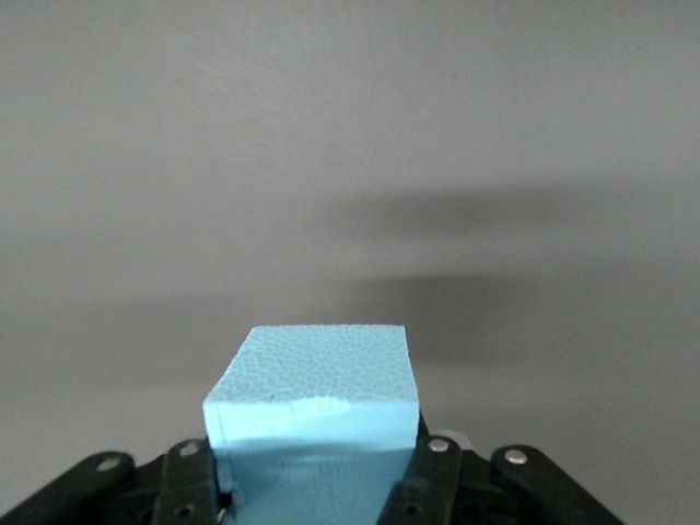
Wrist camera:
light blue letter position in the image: Not in view
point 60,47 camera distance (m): 0.270
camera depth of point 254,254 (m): 0.306
